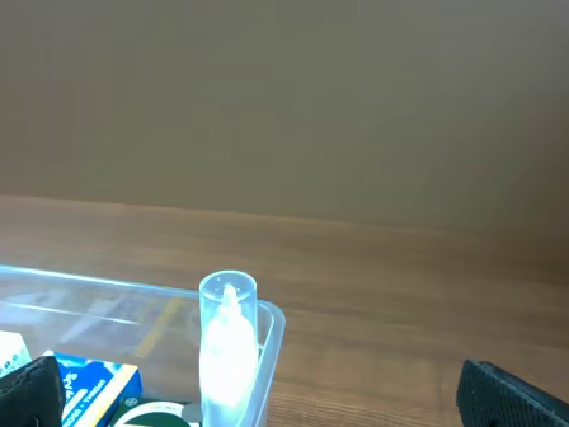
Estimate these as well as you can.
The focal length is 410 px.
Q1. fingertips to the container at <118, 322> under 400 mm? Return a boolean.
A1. true

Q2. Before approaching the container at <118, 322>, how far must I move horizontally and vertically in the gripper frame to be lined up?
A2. 116 mm left / 122 mm down

